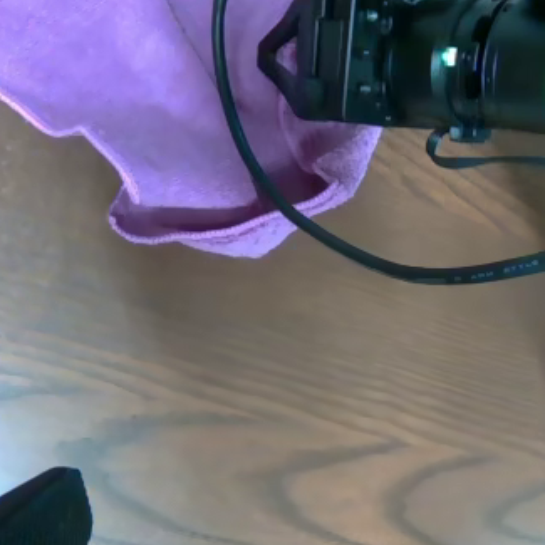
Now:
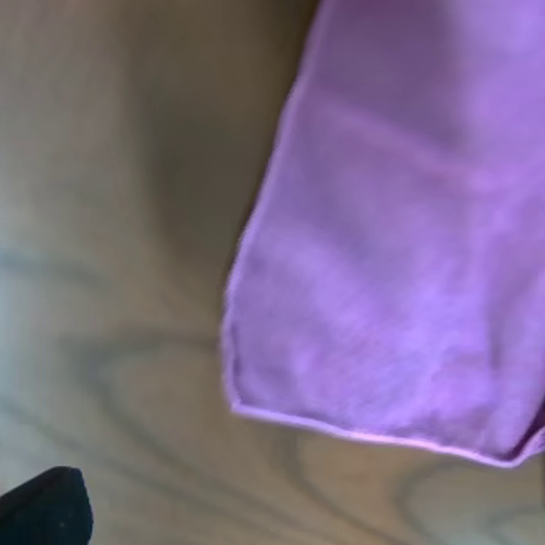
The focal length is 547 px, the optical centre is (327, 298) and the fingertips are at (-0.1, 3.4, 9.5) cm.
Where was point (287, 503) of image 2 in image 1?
[292, 544]
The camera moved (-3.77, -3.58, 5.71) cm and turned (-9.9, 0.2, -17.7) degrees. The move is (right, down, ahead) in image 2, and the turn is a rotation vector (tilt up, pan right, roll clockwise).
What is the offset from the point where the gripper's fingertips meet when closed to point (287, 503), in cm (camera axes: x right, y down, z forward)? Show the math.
In image 1: (292, 544)
Lens distortion: small
Without the rotation = (292, 544) rotated by (9.9, -0.2, 17.7) degrees = (237, 418)
Disparity in y = 418 − 503 = -85 px
Pixels from centre = 418 − 298 = 120 px
Depth = (focal length × move down − pixels from centre × move ahead) ÷ disparity = (547 × (-3.58) − 120 × 5.71) ÷ (-85) = (-1958.26 − 685.2) ÷ (-85) = -2643.46 ÷ (-85) = 31.1 cm
Right of the camera = (x − centre x) × depth ÷ focal length = (287 − 327) × 31.1 ÷ 547 = -2.3 cm
Down from the camera = (y − centre y) × depth ÷ focal length = (503 − 298) × 31.1 ÷ 547 = 11.7 cm
Offset = (right, down, depth) − fingertips = (-2.3, 11.7, 31.1) − (-0.1, 3.4, 9.5) = (-2.2, 8.3, 21.6) cm
If I closed now, would that point be between the fingertips? no
